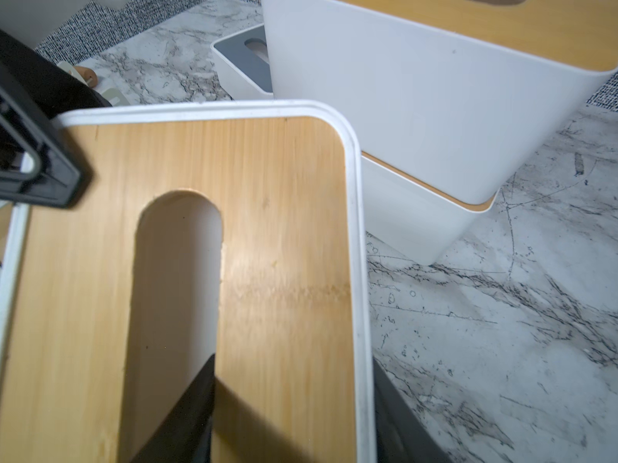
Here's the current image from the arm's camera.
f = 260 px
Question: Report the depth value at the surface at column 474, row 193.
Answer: 7.6 in, roughly.

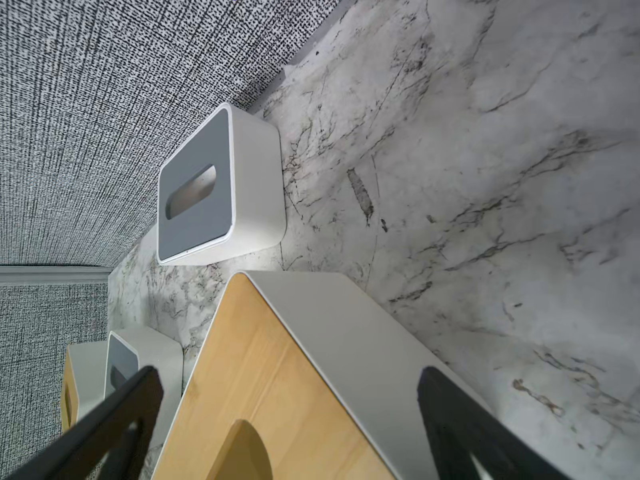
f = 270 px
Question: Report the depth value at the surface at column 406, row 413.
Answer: 4.4 in, roughly.

